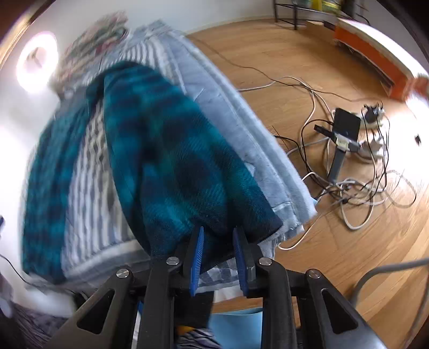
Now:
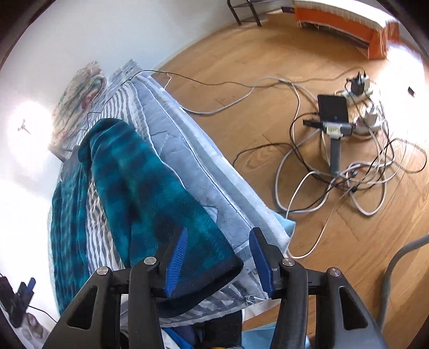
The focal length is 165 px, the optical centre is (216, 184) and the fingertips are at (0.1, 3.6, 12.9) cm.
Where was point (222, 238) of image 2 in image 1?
[262, 197]
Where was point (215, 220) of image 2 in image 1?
[253, 177]
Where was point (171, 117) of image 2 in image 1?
[209, 74]
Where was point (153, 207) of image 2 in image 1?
[183, 148]
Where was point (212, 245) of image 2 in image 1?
[253, 202]
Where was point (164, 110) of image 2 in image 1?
[200, 67]
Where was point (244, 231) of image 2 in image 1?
[280, 194]
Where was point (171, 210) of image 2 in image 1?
[205, 156]
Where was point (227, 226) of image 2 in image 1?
[264, 186]
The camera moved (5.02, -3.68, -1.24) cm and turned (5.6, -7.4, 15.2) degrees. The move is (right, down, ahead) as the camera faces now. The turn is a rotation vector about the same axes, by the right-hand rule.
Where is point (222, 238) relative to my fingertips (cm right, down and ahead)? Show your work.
Match in image 1: (262, 197)
Lens distortion: small
Corrected for the turn = (262, 197) rotated by (-5.6, 7.4, -15.2) degrees = (290, 198)
Shift in x = 290 - 222 = 68 px
Pixels from centre = 290 - 216 = 74 px
Depth = (focal length × move right - pixels from centre × move ahead) / shift = (165 × 5.02 - 74 × (-1.24)) / 68 = (828.3 - (-91.76)) / 68 = 920.06 / 68 = 13.5 cm
Right of the camera ≈ 0.6 cm
Down from the camera ≈ 4.6 cm
From the fingertips = (right, down, depth) - fingertips = (0.6, 4.6, 13.5) - (0.1, 3.6, 12.9) = (0.5, 1.0, 0.6) cm
Between the fingers? maybe
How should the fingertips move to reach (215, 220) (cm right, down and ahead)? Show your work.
Match in image 1: (253, 177)
Lens distortion: small
Corrected for the turn = (253, 177) rotated by (-5.6, 7.4, -15.2) degrees = (275, 180)
Shift in x = 275 - 215 = 60 px
Pixels from centre = 275 - 216 = 59 px
Depth = (focal length × move right - pixels from centre × move ahead) / shift = (165 × 5.02 - 59 × (-1.24)) / 60 = (828.3 - (-73.16)) / 60 = 901.46 / 60 = 15.0 cm
Right of the camera = (x - centre x) × depth / focal length = (215 - 216) × 15.0 / 165 = -0.1 cm
Down from the camera = (y - centre y) × depth / focal length = (220 - 184) × 15.0 / 165 = 3.3 cm
From the fingertips = (right, down, depth) - fingertips = (-0.1, 3.3, 15.0) - (0.1, 3.6, 12.9) = (-0.2, -0.3, 2.1) cm
Between the fingers? no
